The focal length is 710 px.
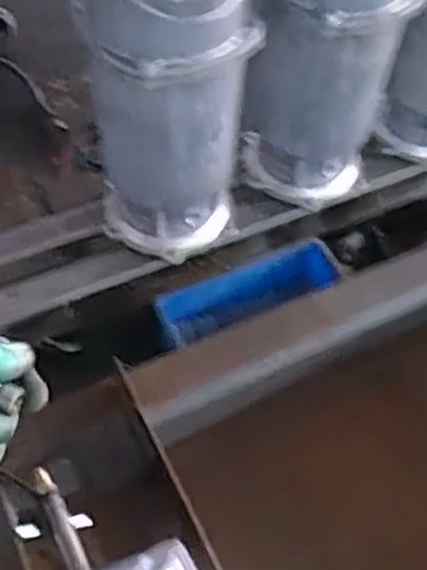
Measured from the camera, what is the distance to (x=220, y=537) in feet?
2.938

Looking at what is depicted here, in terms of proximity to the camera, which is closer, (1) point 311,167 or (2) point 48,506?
(2) point 48,506

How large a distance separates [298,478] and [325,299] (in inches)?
12.00

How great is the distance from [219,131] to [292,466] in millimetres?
487

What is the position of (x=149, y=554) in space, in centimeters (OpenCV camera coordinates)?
(-3.8, 16.1, 44.1)

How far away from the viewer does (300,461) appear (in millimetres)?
904

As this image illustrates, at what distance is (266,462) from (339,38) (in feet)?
1.773

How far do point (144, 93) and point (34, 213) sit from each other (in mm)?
251

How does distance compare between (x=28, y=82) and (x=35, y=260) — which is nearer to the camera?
(x=35, y=260)

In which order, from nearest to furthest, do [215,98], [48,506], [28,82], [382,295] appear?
[48,506], [215,98], [382,295], [28,82]

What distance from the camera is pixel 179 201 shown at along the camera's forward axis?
0.657 metres

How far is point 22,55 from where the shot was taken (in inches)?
39.13

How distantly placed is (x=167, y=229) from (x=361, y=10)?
0.276 metres

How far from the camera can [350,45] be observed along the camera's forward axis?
588mm

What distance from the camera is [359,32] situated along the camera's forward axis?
22.81 inches

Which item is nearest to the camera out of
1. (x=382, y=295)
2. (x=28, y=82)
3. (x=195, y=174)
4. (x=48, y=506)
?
(x=48, y=506)

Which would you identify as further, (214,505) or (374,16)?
(214,505)

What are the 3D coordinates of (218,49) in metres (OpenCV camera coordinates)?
(0.004, -0.178, 0.530)

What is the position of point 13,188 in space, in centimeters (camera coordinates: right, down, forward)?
(-20.9, -10.2, 75.2)

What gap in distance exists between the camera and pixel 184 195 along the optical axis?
647 millimetres

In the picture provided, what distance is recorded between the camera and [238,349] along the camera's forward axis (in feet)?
2.143

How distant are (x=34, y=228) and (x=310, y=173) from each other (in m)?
0.291

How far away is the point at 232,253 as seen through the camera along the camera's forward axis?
2.472 ft
